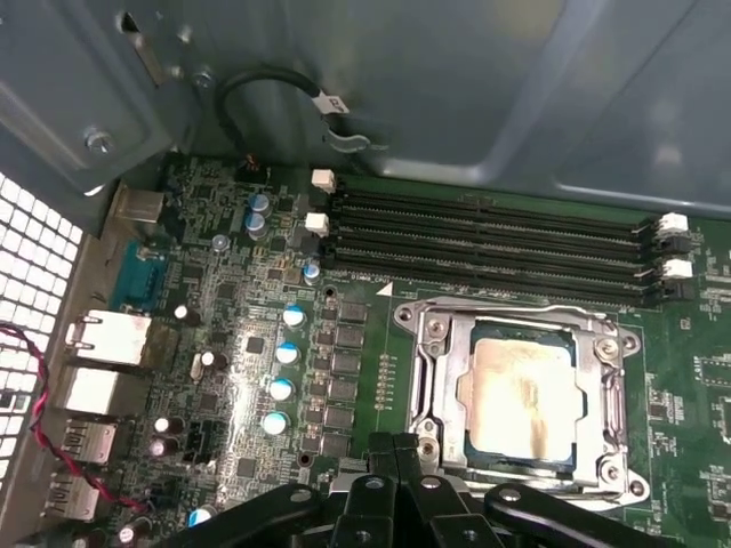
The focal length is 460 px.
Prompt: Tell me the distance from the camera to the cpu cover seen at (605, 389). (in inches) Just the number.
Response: 6.9

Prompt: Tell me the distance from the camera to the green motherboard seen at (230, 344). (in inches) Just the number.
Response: 7.2

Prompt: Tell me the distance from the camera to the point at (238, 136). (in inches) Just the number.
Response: 6.9

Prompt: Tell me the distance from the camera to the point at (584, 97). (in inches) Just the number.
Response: 5.8

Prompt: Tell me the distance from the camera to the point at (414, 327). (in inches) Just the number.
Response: 7.3

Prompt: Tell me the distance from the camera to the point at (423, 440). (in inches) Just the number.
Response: 6.6

